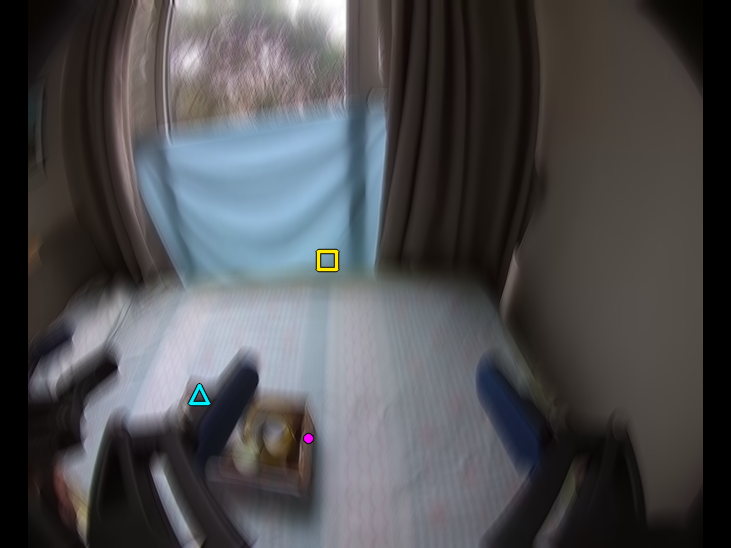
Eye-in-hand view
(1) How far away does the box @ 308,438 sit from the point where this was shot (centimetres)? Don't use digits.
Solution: Forty-four centimetres
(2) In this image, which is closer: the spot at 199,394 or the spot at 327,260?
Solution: The spot at 199,394
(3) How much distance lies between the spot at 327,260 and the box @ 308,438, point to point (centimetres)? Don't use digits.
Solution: Ninety centimetres
